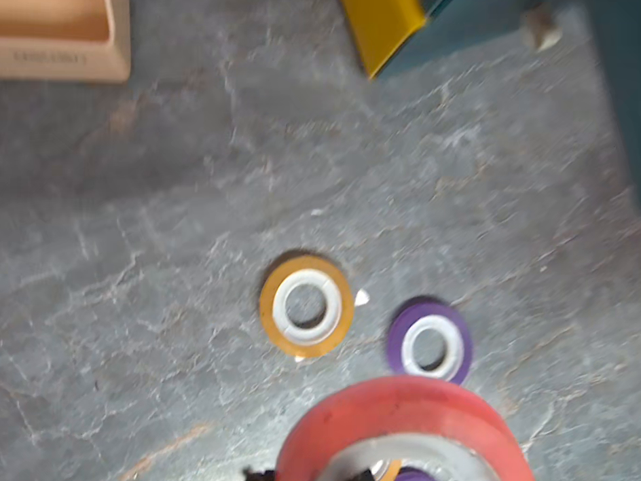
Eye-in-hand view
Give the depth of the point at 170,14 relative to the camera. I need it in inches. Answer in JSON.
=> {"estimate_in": 10.1}
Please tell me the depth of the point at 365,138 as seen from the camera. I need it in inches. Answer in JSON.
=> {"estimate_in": 11.1}
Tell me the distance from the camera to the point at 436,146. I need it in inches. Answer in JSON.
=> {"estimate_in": 11.5}
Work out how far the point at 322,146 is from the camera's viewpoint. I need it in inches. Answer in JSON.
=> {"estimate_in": 10.9}
